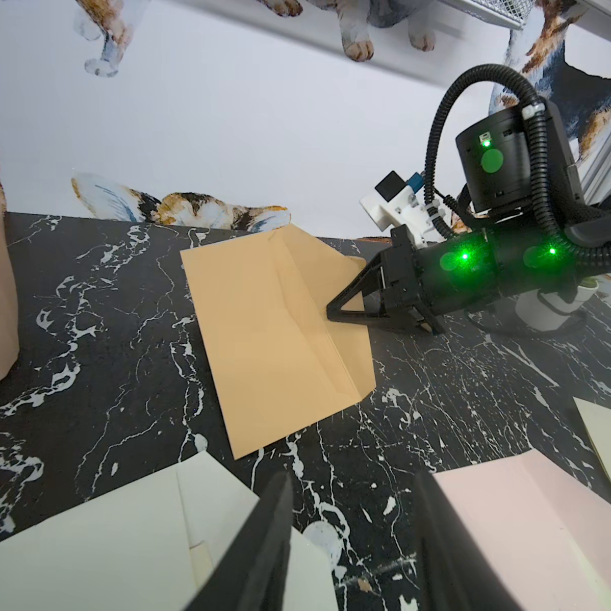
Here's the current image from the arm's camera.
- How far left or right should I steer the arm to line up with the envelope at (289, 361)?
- left: 6.1 cm
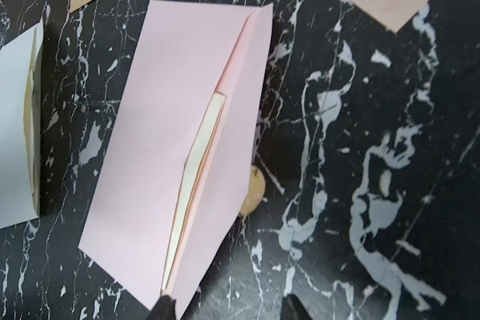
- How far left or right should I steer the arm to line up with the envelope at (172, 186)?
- left: 4.5 cm
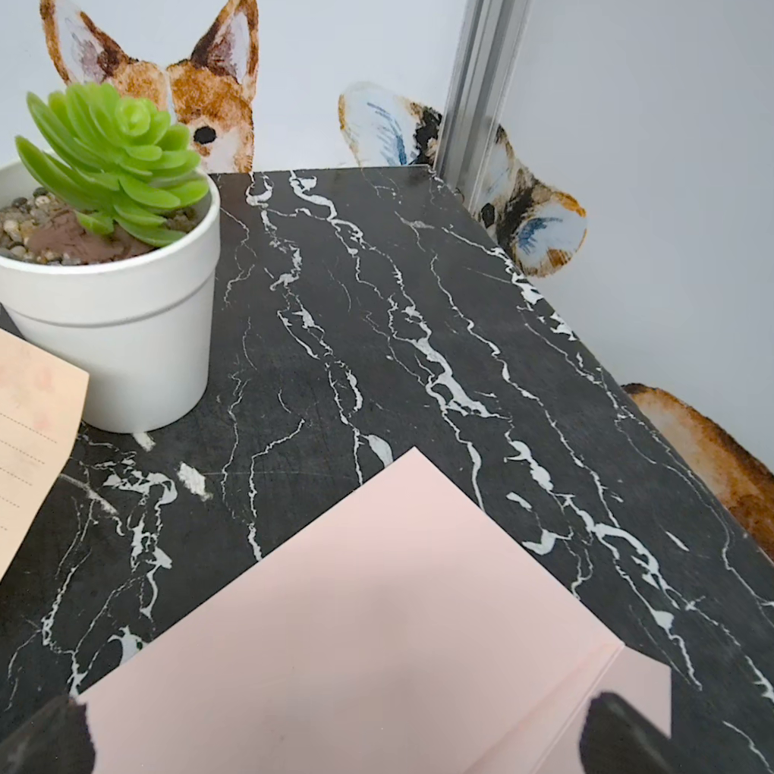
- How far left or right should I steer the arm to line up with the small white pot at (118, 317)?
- left: 7.7 cm
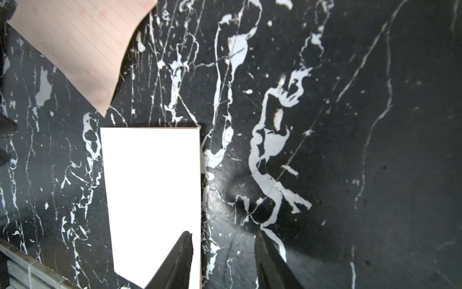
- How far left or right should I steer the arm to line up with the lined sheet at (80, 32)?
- left: 13.2 cm
